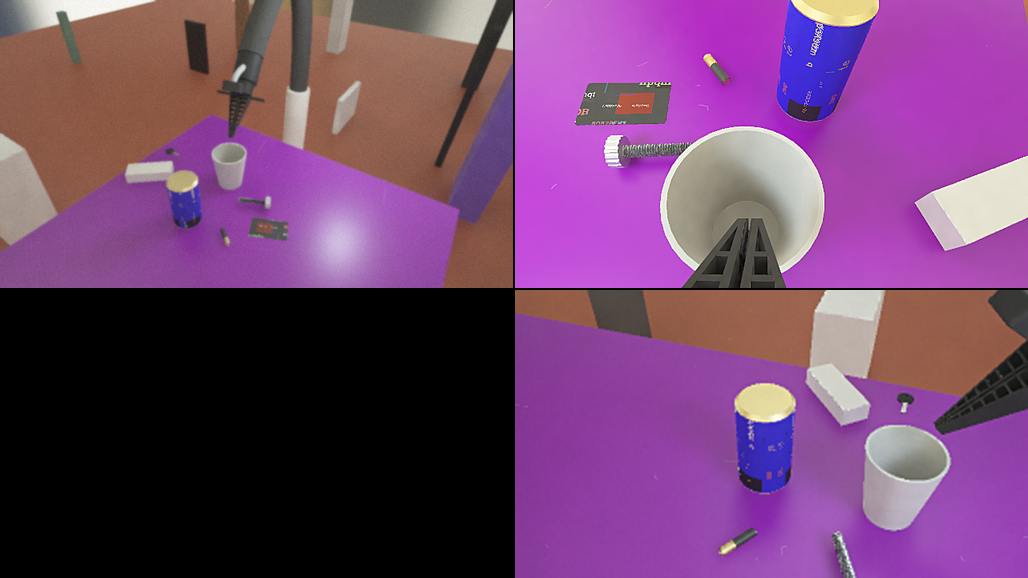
Input: how far is it the bolt at pixel (623, 151) to the card at pixel (624, 103)
[A] 72 millimeters
[B] 49 millimeters
[C] 153 millimeters
[D] 105 millimeters
Output: A
Input: how far is it the block at pixel (978, 205) to the point at (973, 44)
[A] 181 millimeters
[B] 372 millimeters
[C] 260 millimeters
[D] 533 millimeters
Output: C
Input: how far is it the battery at pixel (716, 70) to the can at pixel (821, 54)
[A] 82 millimeters
[B] 49 millimeters
[C] 137 millimeters
Output: C
